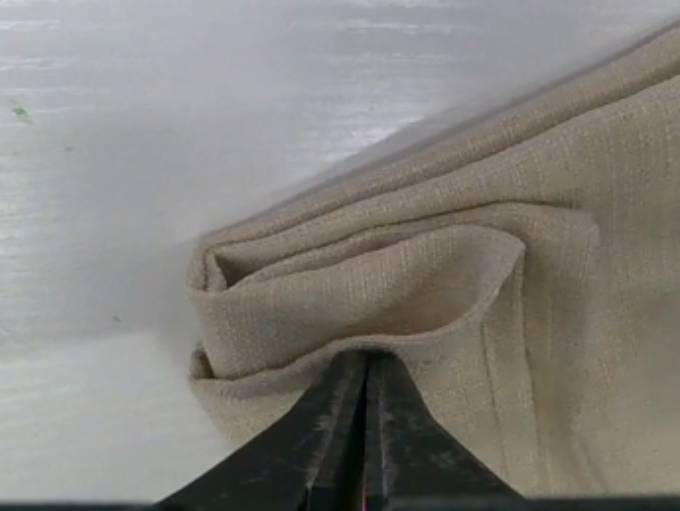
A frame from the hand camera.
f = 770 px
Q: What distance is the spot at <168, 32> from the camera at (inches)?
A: Depth: 5.4 in.
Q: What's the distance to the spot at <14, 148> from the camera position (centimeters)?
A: Close to 14.0 cm.
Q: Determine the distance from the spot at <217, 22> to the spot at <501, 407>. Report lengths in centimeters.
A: About 10.8 cm, straight-line.
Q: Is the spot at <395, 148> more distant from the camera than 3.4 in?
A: Yes
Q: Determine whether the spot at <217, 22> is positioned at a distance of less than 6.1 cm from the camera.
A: No
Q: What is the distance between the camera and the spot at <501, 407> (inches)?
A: 7.2 in or so.
